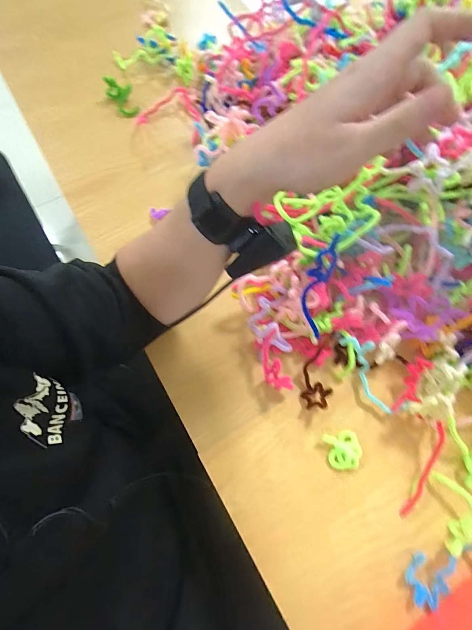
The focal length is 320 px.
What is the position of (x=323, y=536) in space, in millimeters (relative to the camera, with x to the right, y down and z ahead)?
(100, 254, 365)

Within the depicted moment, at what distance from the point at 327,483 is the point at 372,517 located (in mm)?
62

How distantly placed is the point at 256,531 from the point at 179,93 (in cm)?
71.2

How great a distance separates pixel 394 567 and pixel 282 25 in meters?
0.792

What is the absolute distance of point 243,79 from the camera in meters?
0.504

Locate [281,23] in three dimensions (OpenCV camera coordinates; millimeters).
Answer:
(76, -489, 533)

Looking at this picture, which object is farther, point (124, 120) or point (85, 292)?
point (124, 120)

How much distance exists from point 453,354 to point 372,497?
0.197 meters

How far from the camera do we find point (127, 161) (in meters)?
0.547

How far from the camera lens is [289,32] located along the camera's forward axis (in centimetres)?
51.4

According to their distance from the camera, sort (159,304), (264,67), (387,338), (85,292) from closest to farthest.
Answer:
(85,292) → (159,304) → (387,338) → (264,67)

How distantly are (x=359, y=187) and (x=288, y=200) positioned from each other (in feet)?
0.287

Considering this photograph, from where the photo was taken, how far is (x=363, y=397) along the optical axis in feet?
1.372

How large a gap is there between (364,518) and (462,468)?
0.459 ft

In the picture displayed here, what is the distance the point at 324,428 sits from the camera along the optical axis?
402 mm

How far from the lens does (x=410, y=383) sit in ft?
1.346

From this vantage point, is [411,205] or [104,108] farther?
[104,108]

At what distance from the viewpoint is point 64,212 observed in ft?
5.106

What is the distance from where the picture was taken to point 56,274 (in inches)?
12.10

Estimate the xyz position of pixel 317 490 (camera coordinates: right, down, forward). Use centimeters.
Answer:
(9.8, 21.0, 38.1)

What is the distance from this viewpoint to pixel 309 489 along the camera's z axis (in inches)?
14.98

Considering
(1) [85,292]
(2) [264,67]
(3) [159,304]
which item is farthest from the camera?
(2) [264,67]

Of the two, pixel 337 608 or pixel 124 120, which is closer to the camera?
pixel 337 608
